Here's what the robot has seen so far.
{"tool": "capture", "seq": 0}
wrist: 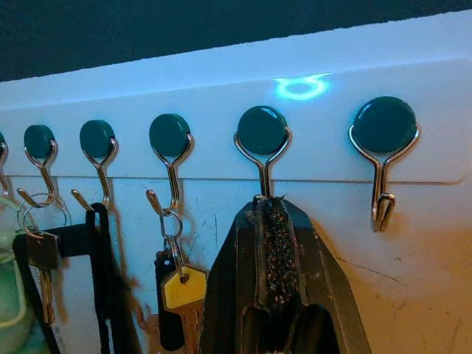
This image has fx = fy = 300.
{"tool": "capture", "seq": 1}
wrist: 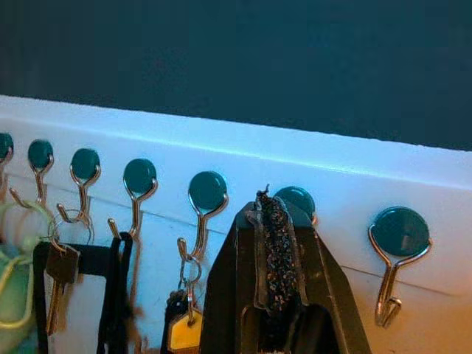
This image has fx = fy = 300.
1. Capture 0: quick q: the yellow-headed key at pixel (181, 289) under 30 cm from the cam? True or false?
True
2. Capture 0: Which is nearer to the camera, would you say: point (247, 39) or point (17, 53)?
Point (247, 39)
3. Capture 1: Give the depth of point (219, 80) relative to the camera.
15.3 cm
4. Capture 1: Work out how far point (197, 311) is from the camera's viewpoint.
14.4 cm
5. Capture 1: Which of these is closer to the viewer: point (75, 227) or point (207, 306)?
Point (207, 306)
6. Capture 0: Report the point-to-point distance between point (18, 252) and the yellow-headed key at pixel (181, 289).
11.1 cm
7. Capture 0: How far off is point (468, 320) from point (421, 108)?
7.6 cm
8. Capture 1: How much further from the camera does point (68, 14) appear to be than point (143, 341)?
3.2 cm
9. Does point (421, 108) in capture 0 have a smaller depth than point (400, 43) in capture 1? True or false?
True
